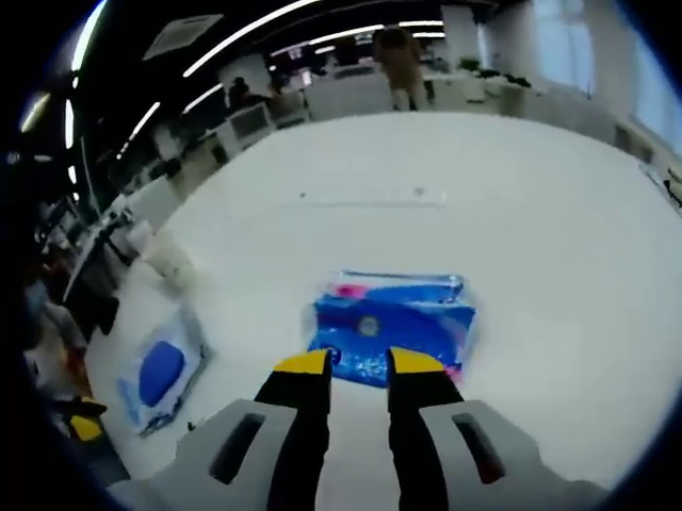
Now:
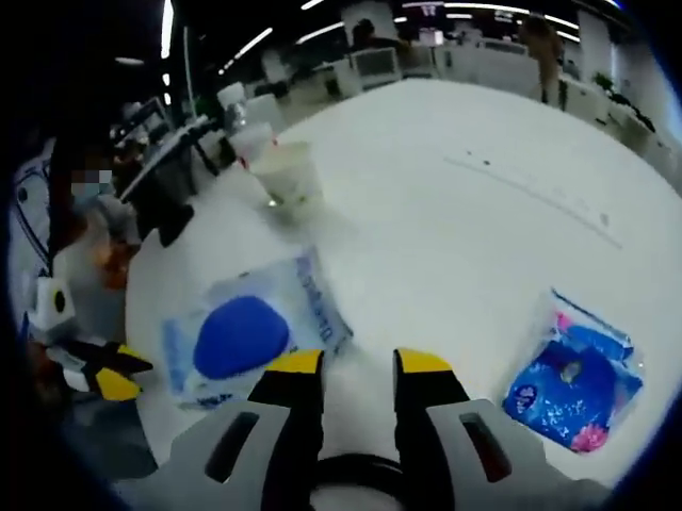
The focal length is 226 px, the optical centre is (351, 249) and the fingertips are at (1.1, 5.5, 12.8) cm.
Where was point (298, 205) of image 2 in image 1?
[176, 276]
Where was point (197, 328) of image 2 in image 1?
[137, 376]
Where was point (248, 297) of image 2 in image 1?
[161, 342]
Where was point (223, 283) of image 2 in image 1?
[144, 341]
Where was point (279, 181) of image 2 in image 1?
[158, 262]
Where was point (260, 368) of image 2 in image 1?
[173, 388]
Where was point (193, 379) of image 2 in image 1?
[142, 411]
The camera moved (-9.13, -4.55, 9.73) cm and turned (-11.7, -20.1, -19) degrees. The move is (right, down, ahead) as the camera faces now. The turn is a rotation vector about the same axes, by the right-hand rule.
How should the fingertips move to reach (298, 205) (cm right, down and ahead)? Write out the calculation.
Same point in image 1: (176, 276)
Lens distortion: too large to triangulate
Depth by eye ≈ 23.4 cm
Right of the camera ≈ -5.6 cm
Down from the camera ≈ -4.7 cm
Offset = (right, down, depth) - fingertips = (-5.6, -4.7, 23.4) - (1.1, 5.5, 12.8) = (-6.7, -10.2, 10.6) cm
If I closed now, would that point be between the fingertips? no
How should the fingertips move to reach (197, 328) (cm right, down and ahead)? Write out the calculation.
Same point in image 1: (137, 376)
Lens distortion: too large to triangulate
Depth by eye ≈ 18.7 cm
Right of the camera ≈ -16.2 cm
Down from the camera ≈ 8.3 cm
Offset = (right, down, depth) - fingertips = (-16.2, 8.3, 18.7) - (1.1, 5.5, 12.8) = (-17.3, 2.8, 5.9) cm
If I closed now, would that point be between the fingertips? no
